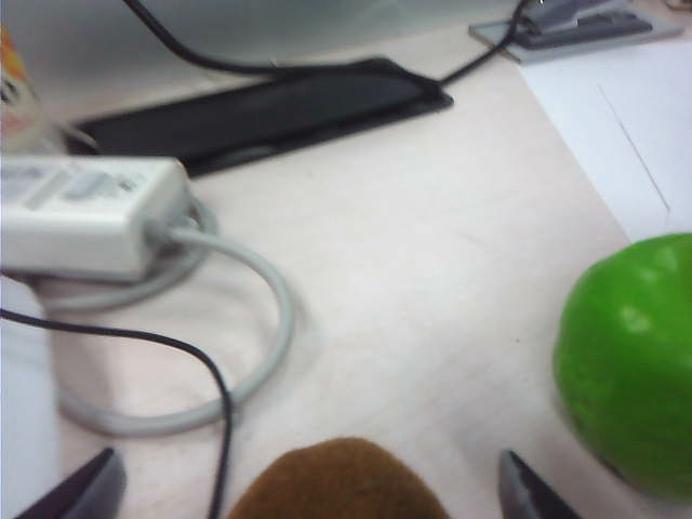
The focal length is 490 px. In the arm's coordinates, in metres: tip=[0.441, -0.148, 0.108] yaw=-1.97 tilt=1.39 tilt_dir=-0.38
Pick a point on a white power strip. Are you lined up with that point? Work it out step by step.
White power strip: pixel (92, 211)
Going straight down, the gripper lands at: (321, 513)
Error right in the image ≈ -0.103 m
Error up in the image ≈ 0.121 m
Image right, in the arm's axes = (cos(yaw), sin(yaw)) = (cos(-1.97), sin(-1.97)) = (-0.389, -0.921)
Image up, in the arm's axes = (-sin(yaw), cos(yaw)) = (0.921, -0.389)
Move = error right × image right + error up × image up = -0.103 × (-0.389, -0.921) + 0.121 × (0.921, -0.389) = (0.152, 0.048) m
Goal = tip + move = (0.441, -0.148) + (0.152, 0.048) = (0.593, -0.100) m
Length of the move = √(0.152² + 0.048²) = 0.159 m
Lined up (within 0.02 m)? 0.159 ≥ 0.02, so no
